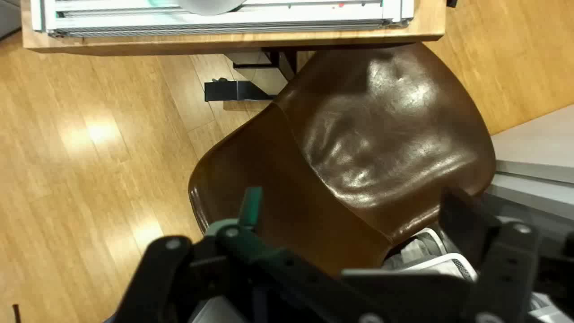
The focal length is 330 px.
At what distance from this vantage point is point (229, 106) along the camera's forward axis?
1262mm

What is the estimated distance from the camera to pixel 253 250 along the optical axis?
0.341 feet

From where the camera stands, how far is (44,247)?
1.374 metres

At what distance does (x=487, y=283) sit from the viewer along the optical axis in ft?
0.270

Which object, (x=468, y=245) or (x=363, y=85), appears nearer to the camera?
(x=468, y=245)

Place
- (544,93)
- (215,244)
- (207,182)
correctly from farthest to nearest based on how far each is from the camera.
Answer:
(544,93) > (207,182) > (215,244)

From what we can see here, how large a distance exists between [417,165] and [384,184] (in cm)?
7.8

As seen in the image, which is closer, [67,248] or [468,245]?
[468,245]

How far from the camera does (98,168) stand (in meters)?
1.325

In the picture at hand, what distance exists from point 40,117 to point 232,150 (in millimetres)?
1157

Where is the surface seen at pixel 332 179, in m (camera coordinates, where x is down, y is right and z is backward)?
(0.034, 0.097, -0.728)

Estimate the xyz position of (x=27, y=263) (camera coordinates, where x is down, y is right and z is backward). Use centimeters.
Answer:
(41.7, -110.4, -138.7)

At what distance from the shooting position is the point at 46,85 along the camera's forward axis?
132.0 centimetres

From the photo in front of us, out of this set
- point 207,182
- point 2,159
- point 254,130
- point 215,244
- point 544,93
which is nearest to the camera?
point 215,244

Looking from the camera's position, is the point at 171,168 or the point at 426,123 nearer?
the point at 426,123

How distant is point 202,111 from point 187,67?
0.181 meters

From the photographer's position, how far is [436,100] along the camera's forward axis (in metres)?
0.692

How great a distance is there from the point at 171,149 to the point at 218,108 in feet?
0.808

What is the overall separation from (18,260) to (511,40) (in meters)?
2.144

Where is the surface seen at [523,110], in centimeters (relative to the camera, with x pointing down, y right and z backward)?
(-19.8, 85.6, -120.4)

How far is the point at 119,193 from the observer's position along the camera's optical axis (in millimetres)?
1324

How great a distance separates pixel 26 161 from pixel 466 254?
167.8cm

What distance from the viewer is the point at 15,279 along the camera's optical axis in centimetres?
139.8
